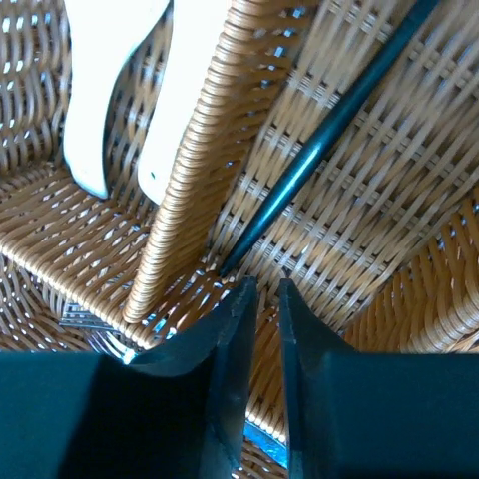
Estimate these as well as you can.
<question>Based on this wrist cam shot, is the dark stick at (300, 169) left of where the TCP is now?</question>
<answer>No.</answer>
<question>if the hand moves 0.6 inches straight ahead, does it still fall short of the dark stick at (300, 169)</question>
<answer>Yes.</answer>
